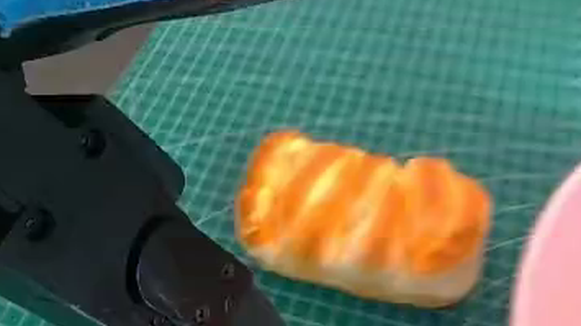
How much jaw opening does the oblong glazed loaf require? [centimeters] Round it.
6 cm

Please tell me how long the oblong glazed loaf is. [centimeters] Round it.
11 cm

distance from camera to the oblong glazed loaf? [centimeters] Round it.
26 cm

